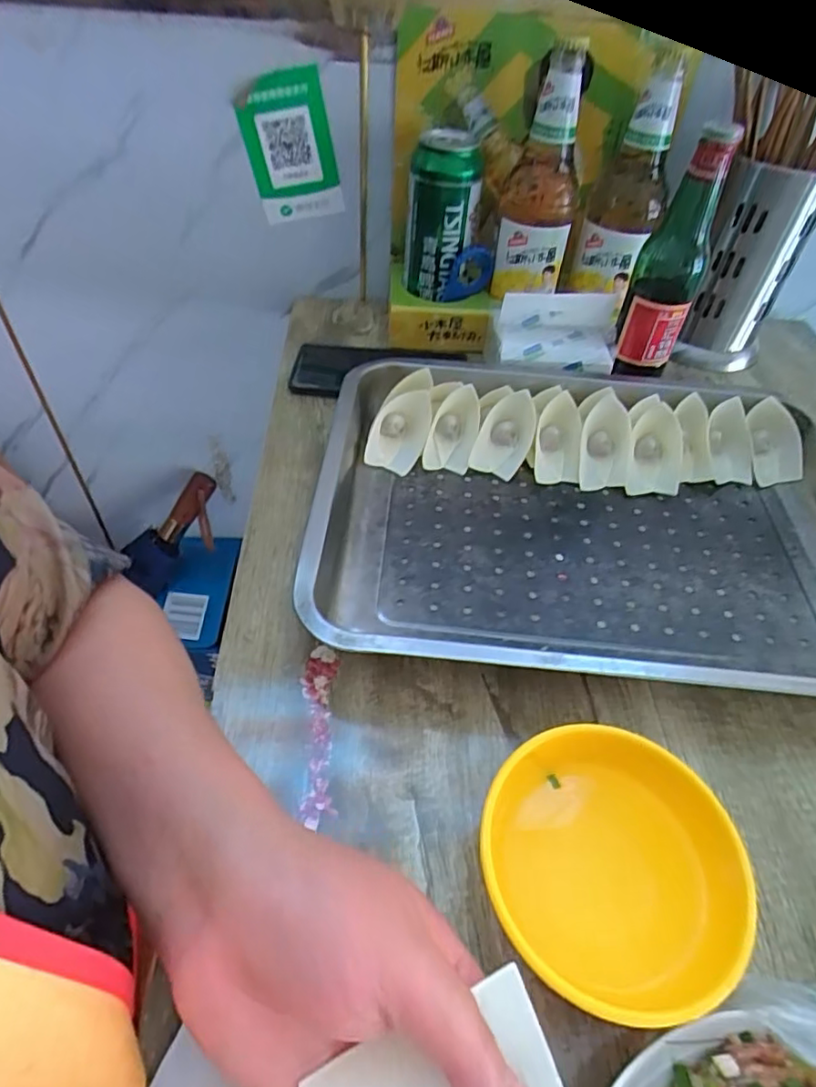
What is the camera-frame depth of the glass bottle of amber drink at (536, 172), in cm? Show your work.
Edges: (559, 39), (531, 292)
Actual size across the view ~ 23.0 cm
Apparent size = sqrt((559 - 531)**2 + (292 - 39)**2) = 255 px
Focal length ~ 590 px
Depth = focal length * actual size / apparent size = 590 * 23.0 / 255 = 53.2 cm
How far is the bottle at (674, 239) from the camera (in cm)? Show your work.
Edges: (723, 125), (631, 375)
Actual size across the view ~ 21.8 cm
Apparent size = sqrt((723 - 631)**2 + (375 - 125)**2) = 266 px
Depth = focal length * actual size / apparent size = 590 * 21.8 / 266 = 48.4 cm
